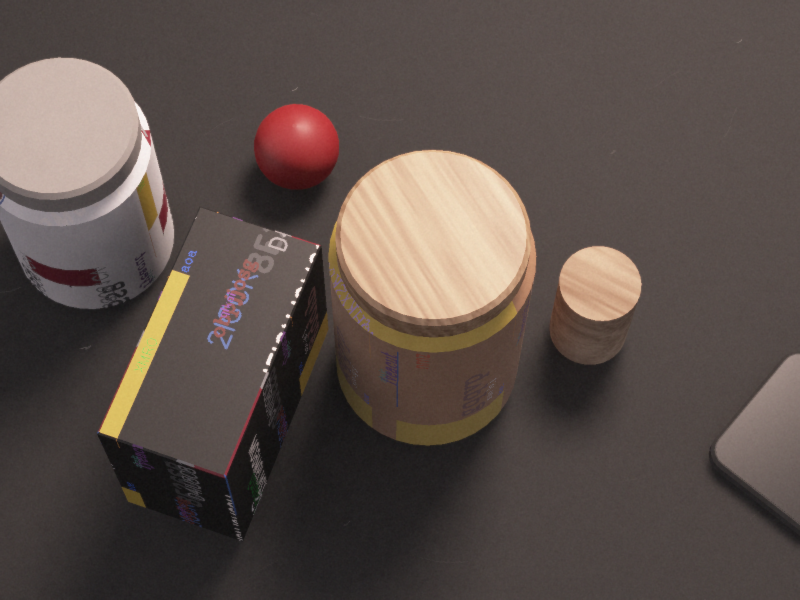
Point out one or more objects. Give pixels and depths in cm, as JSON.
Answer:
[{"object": "box", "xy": [218, 373], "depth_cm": 68.3}, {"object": "jar", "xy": [430, 295], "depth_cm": 64.8}]

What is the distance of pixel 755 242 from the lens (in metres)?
0.807

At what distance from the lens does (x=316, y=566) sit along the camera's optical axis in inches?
29.25

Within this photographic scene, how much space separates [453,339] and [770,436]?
0.591 feet

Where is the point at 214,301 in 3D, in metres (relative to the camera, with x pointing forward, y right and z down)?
(0.696, -0.075, 0.001)

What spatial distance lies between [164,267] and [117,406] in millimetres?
130

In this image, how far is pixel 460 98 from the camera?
83.8 centimetres

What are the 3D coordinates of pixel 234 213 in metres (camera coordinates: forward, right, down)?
(0.812, -0.078, -0.041)

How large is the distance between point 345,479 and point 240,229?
12.6 cm

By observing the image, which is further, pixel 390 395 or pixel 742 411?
pixel 742 411

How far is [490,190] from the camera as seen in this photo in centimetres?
66.7

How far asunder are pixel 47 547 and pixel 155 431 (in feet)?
0.355

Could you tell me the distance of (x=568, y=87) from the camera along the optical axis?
841 millimetres

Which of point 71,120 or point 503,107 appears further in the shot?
point 503,107

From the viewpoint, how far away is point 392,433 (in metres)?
0.754

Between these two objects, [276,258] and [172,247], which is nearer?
[276,258]

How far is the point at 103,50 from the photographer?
33.39 inches

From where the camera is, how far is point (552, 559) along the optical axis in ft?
2.444
